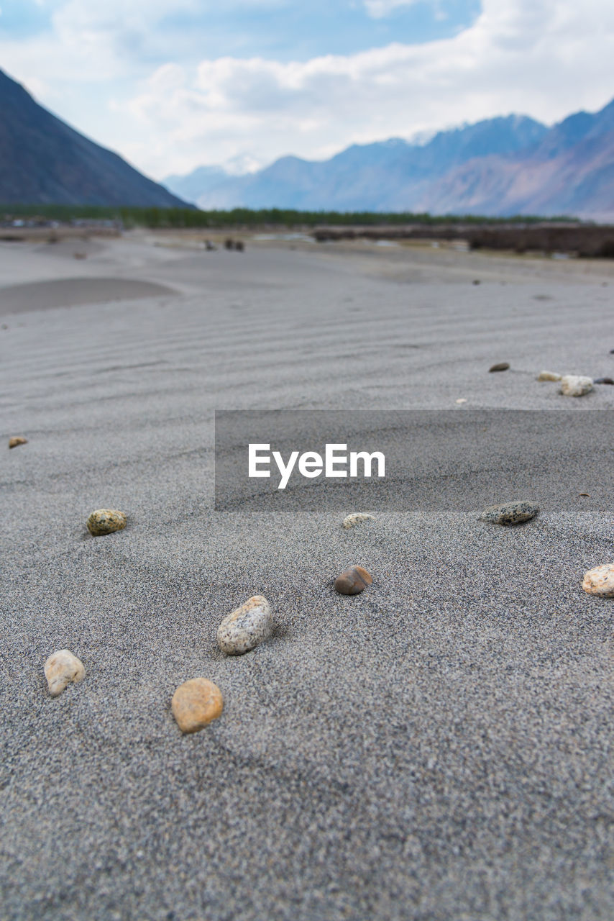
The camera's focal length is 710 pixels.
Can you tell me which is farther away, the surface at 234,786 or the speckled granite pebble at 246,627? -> The more distant is the speckled granite pebble at 246,627.
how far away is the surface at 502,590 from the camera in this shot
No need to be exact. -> About 20 inches.
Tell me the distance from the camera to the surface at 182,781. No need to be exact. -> Approximately 15 inches.
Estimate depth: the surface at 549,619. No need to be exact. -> The camera is 18 inches from the surface at 549,619.
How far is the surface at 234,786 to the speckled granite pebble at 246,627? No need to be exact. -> Somewhere around 4 inches.
